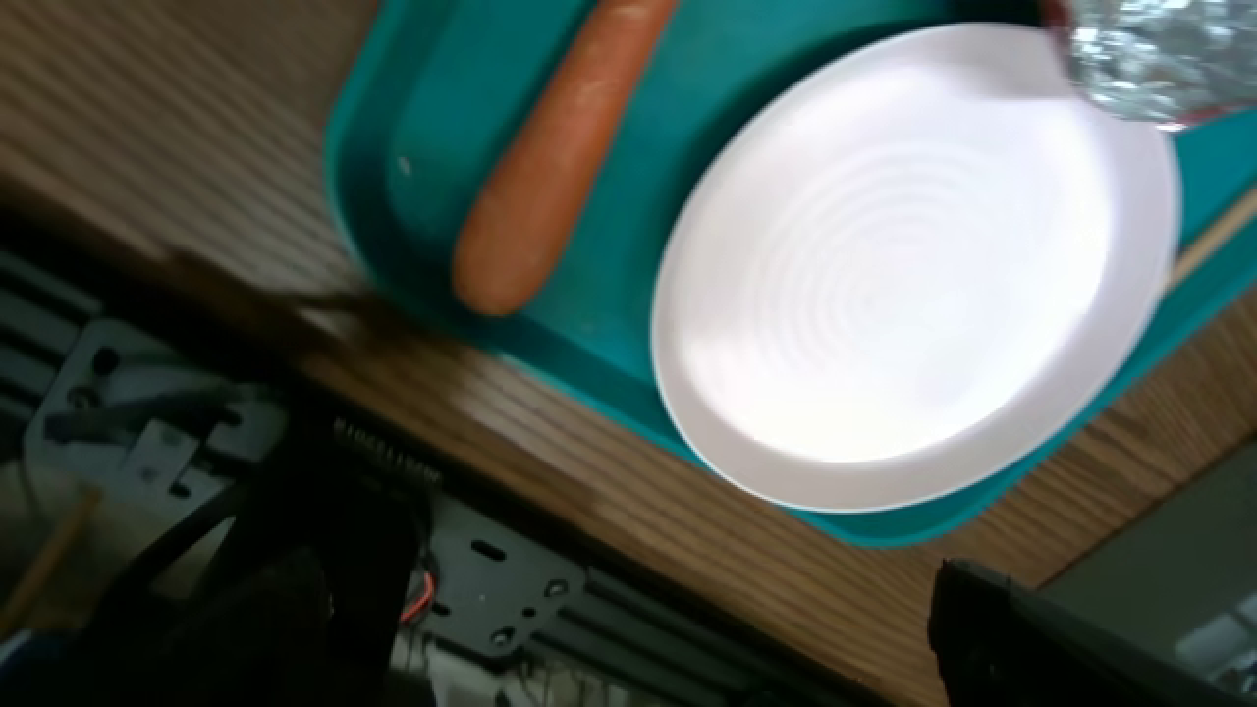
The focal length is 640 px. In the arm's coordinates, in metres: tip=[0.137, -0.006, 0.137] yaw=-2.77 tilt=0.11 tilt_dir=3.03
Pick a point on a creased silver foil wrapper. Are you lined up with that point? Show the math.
Creased silver foil wrapper: pixel (1163, 52)
Going straight down, the gripper lands at: (588, 246)
Error right in the picture ≈ 0.150 m
Error up in the picture ≈ 0.066 m
Picture right, in the arm's axes = (cos(yaw), sin(yaw)) = (cos(-2.77), sin(-2.77)) = (-0.932, -0.363)
Picture up, in the arm's axes = (-sin(yaw), cos(yaw)) = (0.363, -0.932)
Move = error right × picture right + error up × picture up = 0.150 × (-0.932, -0.363) + 0.066 × (0.363, -0.932) = (-0.116, -0.116) m
Target = tip + move = (0.137, -0.006) + (-0.116, -0.116) = (0.021, -0.122) m
Distance to move = √((-0.116)² + (-0.116)²) = 0.164 m
Lined up (within 0.02 m)? 0.164 ≥ 0.02, so no
